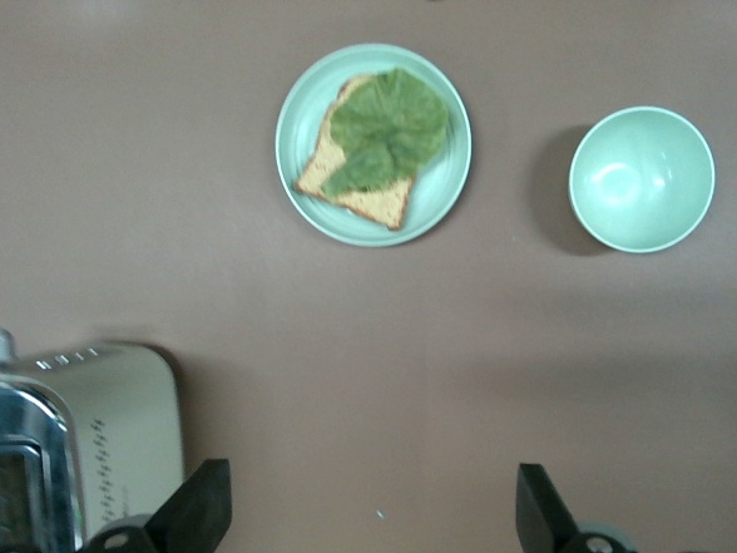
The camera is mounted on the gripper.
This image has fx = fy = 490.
Question: For alignment with the green plate located at [441, 181], what lateral step should the arm take? Measure in millimetres. Number only. Count right as positive.
Answer: 48

Question: How much approach distance remains between the fingertips and the toaster? Measure in millimetres. Number only.
Answer: 227

Question: Teleop check: in the wrist view, should I jog up or down to line up with the green plate located at [441, 181], and how far? Measure in millimetres. Number only. Positive means up.
Answer: 162

Question: Estimate how much forward motion is left before the fingertips draw level with the green plate located at [441, 181]. Measure in millimetres. Number only.
Answer: 357

Question: How far do I shift left or right to line up with the toaster? Measure in millimetres. Number only. Use signs: + is right.
Answer: -248

